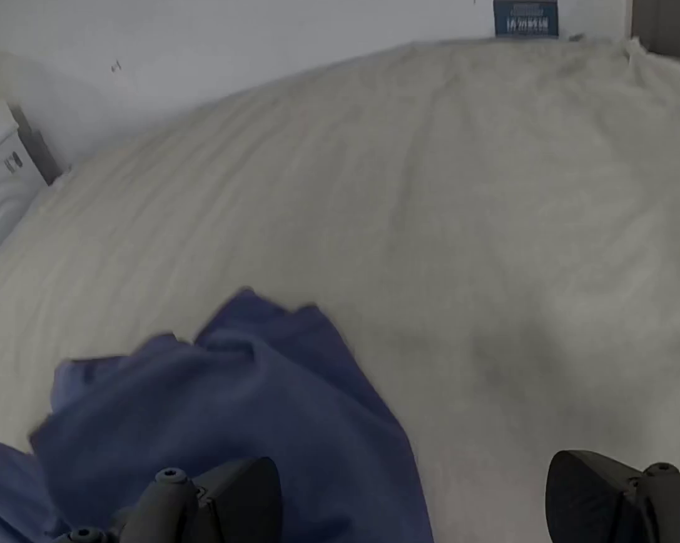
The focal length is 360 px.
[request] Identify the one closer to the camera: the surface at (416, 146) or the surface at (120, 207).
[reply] The surface at (416, 146), I think.
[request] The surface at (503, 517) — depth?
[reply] 5.4in.
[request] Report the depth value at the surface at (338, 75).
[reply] Close to 28.4in.
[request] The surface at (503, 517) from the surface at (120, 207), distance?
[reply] 27.2in
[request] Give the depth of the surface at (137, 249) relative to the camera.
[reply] Roughly 17.1in.
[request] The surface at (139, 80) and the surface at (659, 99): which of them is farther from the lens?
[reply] It's the surface at (139, 80).
